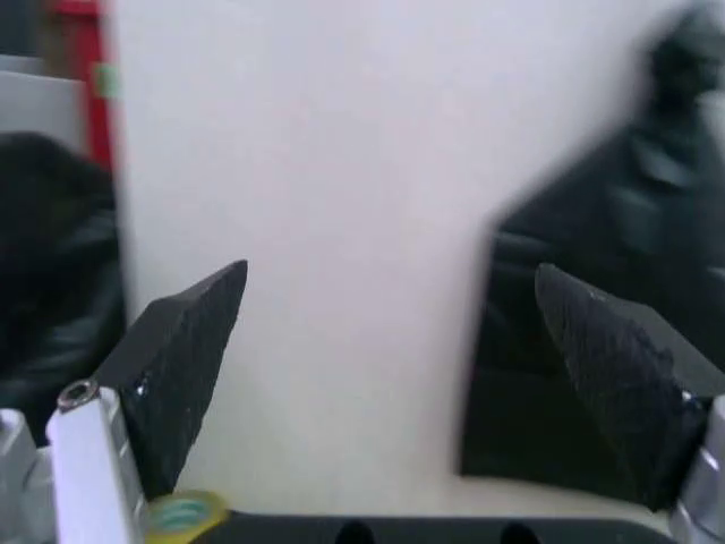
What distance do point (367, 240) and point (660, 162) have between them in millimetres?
302

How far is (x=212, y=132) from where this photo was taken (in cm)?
42.0

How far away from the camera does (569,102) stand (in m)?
0.38

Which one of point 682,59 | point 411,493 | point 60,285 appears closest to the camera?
point 682,59

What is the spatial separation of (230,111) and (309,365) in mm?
252

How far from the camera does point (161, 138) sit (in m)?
0.43

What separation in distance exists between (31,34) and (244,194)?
649 millimetres

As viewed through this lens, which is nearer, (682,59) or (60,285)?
(682,59)

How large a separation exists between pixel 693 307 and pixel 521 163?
0.701 ft

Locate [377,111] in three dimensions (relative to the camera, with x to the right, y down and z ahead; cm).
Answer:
(1.9, -13.3, 40.2)

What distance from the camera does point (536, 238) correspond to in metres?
0.39

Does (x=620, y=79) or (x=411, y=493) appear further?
(x=411, y=493)

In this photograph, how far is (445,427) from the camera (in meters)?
0.49

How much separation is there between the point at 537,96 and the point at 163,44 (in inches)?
16.02

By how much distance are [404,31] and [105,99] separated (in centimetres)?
47.5

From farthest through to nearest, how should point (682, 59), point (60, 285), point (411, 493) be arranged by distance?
point (411, 493)
point (60, 285)
point (682, 59)

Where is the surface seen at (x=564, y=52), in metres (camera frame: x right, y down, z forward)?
(0.209, -0.170, 0.373)

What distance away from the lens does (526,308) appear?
0.41 m

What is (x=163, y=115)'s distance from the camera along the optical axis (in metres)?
0.42

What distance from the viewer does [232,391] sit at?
1.650 feet

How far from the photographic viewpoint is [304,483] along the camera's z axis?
0.53m

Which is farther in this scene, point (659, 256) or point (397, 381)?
point (397, 381)

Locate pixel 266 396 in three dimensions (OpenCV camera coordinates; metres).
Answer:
(-0.128, 0.125, 0.500)
